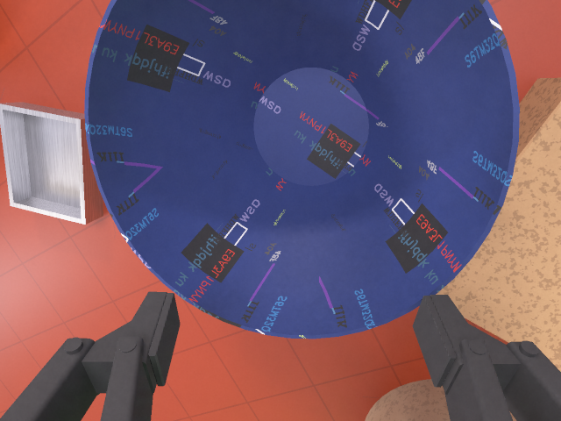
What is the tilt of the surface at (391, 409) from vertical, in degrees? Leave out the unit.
2
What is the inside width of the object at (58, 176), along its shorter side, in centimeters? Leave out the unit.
5.2
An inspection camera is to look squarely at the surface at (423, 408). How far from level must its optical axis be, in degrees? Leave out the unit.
2
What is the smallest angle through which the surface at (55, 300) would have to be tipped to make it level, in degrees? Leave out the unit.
0
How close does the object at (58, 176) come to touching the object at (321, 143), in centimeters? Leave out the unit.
7.4
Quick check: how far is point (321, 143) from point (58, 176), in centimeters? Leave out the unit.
18.1
